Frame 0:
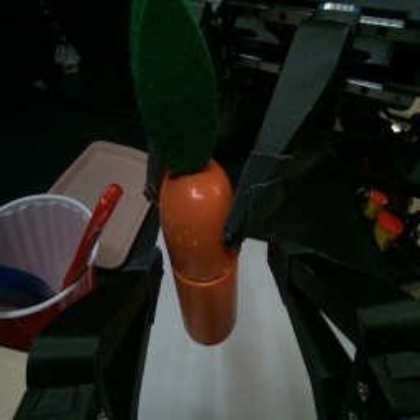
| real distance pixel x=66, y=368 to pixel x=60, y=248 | 0.205 meters |
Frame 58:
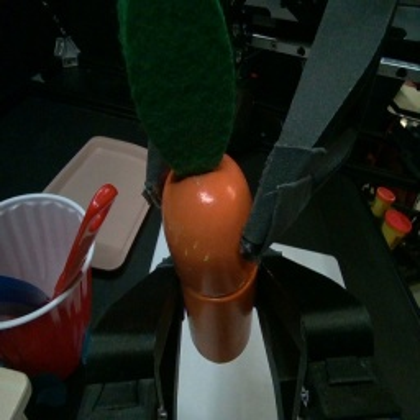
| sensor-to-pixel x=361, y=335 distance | 0.072 meters |
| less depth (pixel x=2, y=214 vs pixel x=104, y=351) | pixel x=104, y=351 |
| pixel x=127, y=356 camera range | 0.069 meters |
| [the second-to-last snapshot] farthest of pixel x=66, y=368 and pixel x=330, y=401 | pixel x=330, y=401 |
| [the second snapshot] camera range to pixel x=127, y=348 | 0.070 meters |
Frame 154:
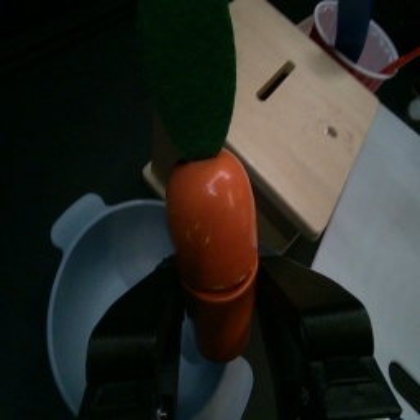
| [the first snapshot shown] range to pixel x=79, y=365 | 0.069 meters |
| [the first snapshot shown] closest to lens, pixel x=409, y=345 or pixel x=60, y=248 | pixel x=409, y=345 |
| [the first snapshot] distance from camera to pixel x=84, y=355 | 0.069 meters |
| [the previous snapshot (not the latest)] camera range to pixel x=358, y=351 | 0.072 meters |
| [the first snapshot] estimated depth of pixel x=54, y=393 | 0.069 meters |
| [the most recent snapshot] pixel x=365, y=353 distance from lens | 0.072 meters |
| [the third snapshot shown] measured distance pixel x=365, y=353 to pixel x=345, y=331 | 0.007 meters |
